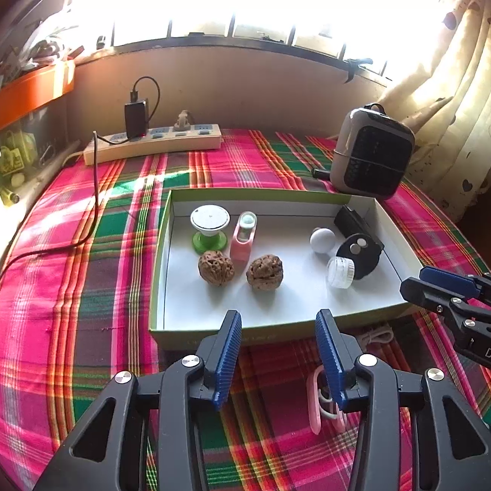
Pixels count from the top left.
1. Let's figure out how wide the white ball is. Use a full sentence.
The width of the white ball is 26 mm.
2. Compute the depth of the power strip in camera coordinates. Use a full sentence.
The power strip has a depth from the camera of 312 mm.
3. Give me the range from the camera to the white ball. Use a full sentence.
The camera is separated from the white ball by 222 mm.
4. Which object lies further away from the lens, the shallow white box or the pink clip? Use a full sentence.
Out of the shallow white box and the pink clip, the one further from the camera is the shallow white box.
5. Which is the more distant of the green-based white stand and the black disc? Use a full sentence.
Of the pair the green-based white stand and the black disc, the one farther out is the black disc.
